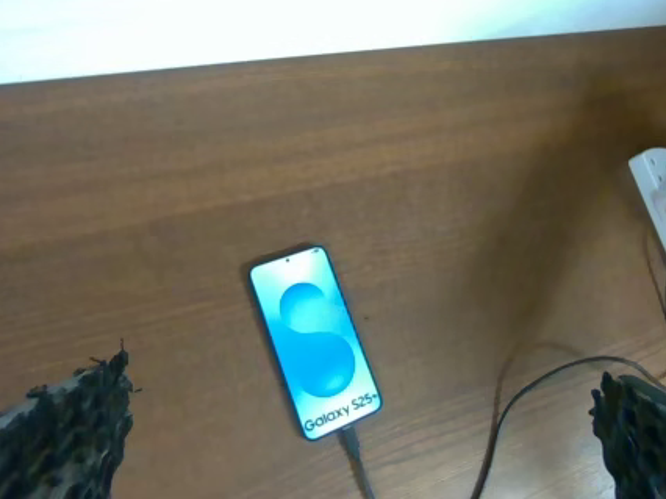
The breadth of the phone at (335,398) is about 2.8in.
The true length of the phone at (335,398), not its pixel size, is 6.1in.
